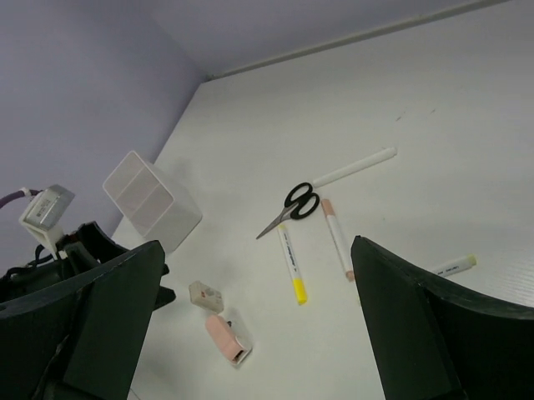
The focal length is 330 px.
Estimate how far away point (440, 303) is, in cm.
7.4
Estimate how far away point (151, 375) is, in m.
0.496
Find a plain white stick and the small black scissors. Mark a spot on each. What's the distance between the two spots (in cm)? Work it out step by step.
Plain white stick: at (388, 153), depth ≈ 42.6 cm
Small black scissors: at (294, 206), depth ≈ 48.7 cm
Offset in the image plane ≈ 13.6 cm
Depth offset = 48.7 - 42.6 = 6.1 cm
Total distance = √(offset in the image plane² + depth offset²) = √(13.6² + 6.1²) = 14.9 cm
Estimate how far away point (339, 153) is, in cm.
48.7
